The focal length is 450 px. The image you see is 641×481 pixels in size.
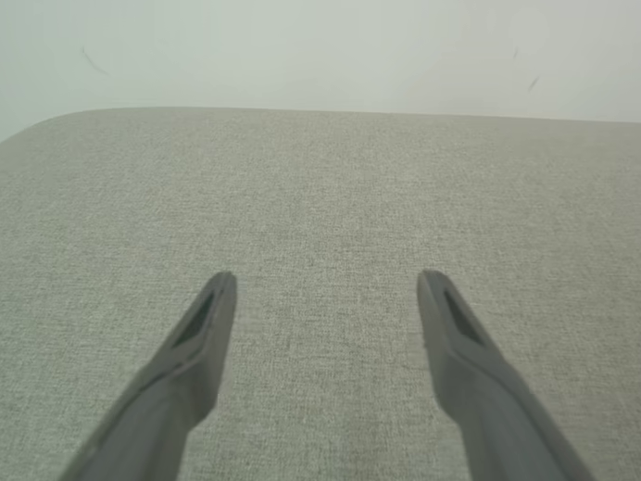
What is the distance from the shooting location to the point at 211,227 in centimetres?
27.2

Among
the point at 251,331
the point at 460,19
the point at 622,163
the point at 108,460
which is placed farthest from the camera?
the point at 460,19

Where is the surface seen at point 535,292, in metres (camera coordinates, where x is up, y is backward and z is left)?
(-0.027, -0.227, -0.111)

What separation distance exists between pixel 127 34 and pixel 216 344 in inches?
24.23

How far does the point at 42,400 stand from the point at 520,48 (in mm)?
626

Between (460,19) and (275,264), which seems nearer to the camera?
(275,264)

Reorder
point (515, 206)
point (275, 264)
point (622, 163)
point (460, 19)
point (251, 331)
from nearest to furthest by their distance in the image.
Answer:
point (251, 331) → point (275, 264) → point (515, 206) → point (622, 163) → point (460, 19)

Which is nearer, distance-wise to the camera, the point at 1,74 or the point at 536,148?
the point at 536,148

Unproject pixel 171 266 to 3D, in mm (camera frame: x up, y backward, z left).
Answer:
(-14, -245, 81)

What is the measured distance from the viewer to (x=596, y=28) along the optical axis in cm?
56.1

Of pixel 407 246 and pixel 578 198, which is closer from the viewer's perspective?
pixel 407 246

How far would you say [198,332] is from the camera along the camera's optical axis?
0.284 ft

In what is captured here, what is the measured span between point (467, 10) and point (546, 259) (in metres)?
0.433

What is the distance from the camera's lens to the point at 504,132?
40.3cm

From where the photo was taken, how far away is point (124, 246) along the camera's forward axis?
0.260 meters

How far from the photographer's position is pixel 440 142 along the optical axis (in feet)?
1.235

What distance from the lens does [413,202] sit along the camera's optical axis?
11.47 inches

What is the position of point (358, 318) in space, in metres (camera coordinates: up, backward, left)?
(-0.038, -0.216, -0.019)

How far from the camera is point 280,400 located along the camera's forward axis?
0.603 feet

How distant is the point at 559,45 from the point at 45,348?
25.21 inches

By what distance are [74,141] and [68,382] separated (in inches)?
10.91

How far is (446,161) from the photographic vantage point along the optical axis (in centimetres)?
34.2

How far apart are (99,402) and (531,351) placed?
19.1 centimetres
